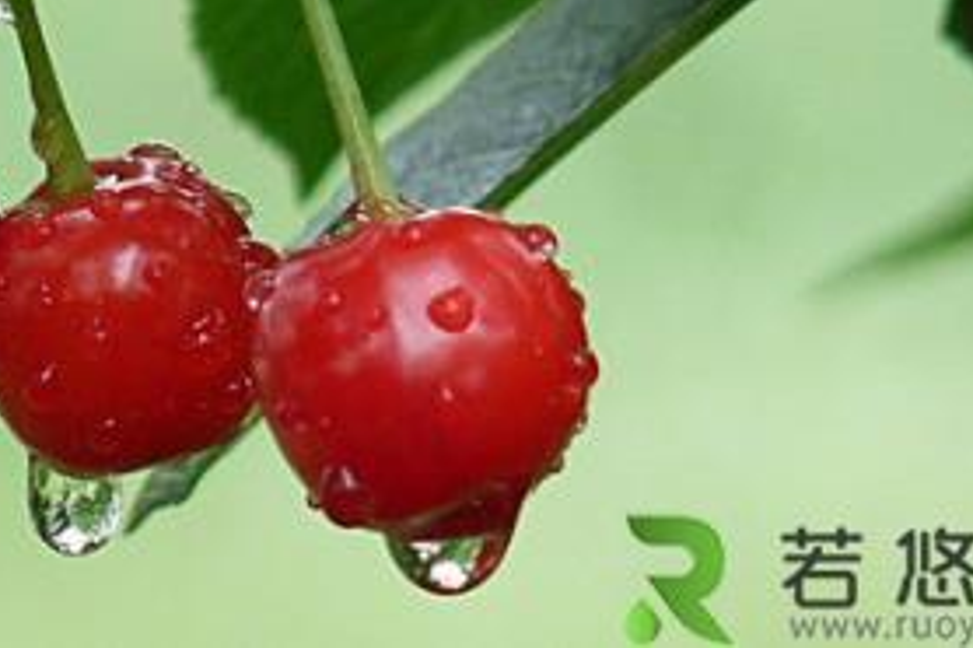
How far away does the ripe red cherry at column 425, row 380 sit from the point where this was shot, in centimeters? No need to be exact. 30
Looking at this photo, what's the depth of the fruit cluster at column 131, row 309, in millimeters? 313
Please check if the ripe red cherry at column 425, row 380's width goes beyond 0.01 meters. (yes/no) Yes
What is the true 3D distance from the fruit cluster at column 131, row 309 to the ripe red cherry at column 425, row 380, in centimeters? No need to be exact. 2
